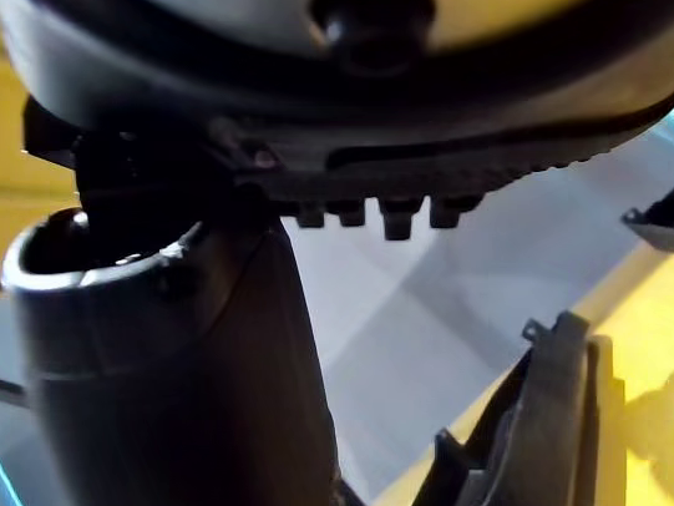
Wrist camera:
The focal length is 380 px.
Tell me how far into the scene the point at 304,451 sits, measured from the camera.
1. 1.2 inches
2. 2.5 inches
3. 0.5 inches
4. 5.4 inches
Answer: 2. 2.5 inches
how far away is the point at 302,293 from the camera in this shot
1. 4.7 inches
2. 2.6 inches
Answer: 2. 2.6 inches
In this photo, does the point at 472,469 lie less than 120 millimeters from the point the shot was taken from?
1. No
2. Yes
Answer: 1. No
